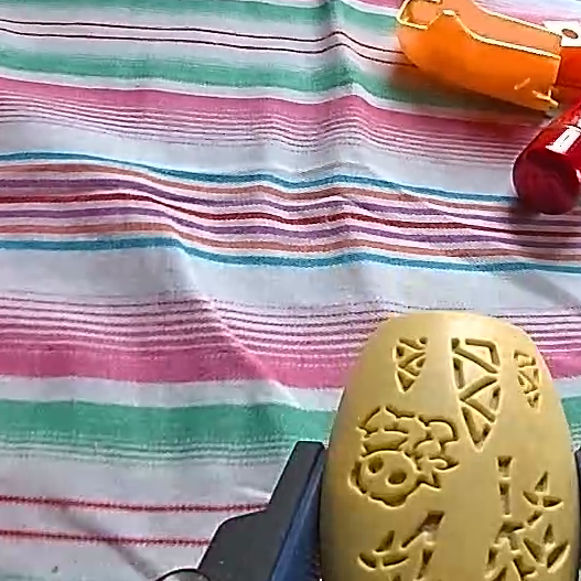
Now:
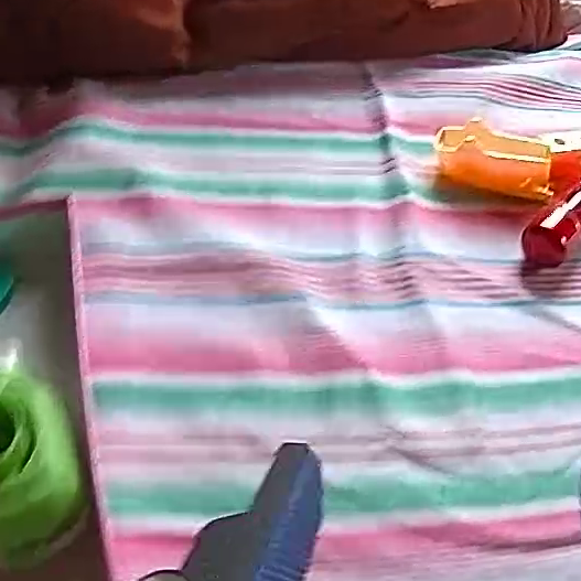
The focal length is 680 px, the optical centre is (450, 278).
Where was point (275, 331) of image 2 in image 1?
[119, 300]
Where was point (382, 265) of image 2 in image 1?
[299, 191]
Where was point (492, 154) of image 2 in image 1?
[478, 38]
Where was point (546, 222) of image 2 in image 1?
[554, 143]
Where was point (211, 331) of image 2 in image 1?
[18, 298]
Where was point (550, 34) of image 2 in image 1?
out of view
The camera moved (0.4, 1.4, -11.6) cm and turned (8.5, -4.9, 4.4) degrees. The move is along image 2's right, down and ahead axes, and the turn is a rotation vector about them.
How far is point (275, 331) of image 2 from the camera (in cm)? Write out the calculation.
Same point in image 1: (119, 300)
Lens distortion: too large to triangulate
Depth ≈ 27.9 cm
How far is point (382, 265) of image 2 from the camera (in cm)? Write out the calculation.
Same point in image 1: (299, 191)
Lens distortion: small
Corrected for the turn = (299, 191) rotated by (-8.5, 4.9, -4.4) degrees = (358, 302)
Disparity in y = 302 − 265 = 37 px
Pixels from centre = 302 − 278 = 24 px
Depth = (focal length × move down − pixels from centre × move ahead) ÷ disparity = (680 × 1.4 − 24 × (-11.6)) ÷ 37 = (952 − (-278.4)) ÷ 37 = 1230.4 ÷ 37 = 33.3 cm
